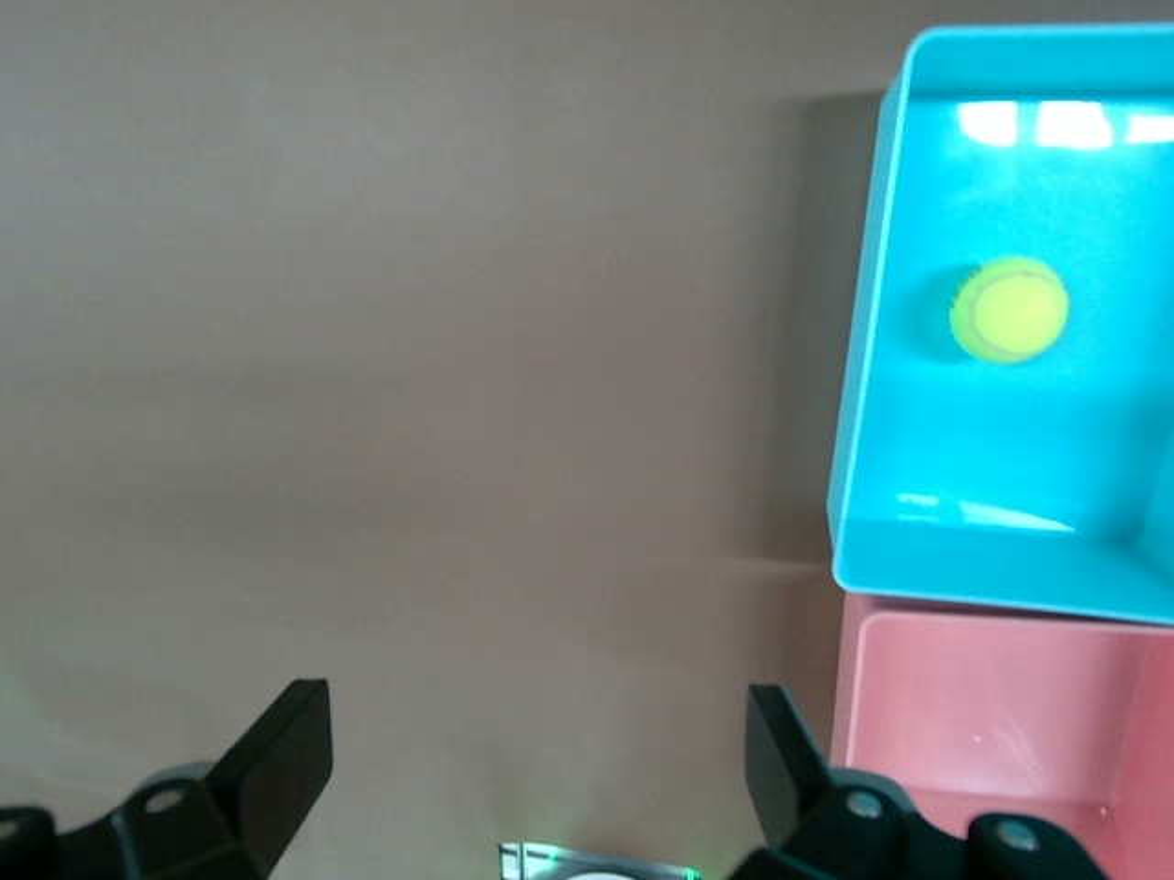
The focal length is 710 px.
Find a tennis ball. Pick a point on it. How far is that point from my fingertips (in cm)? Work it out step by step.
Where the fingertips would meet: pixel (544, 701), depth: about 16.4 cm
Tennis ball: pixel (1009, 310), depth: about 42.6 cm
Ahead = object depth - fingertip depth = 42.6 - 16.4 = 26.2 cm
Right of the fingertips: about 26.4 cm
Down from the fingertips: about -14.0 cm
Total distance = sqrt(ahead^2 + right^2 + down^2) = sqrt(26.2^2 + 26.4^2 + (-14.0)^2) = 39.7 cm
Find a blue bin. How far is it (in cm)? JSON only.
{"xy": [996, 484], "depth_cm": 51.3}
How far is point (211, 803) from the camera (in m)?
0.106
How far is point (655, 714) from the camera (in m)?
0.616
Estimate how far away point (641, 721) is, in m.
0.621
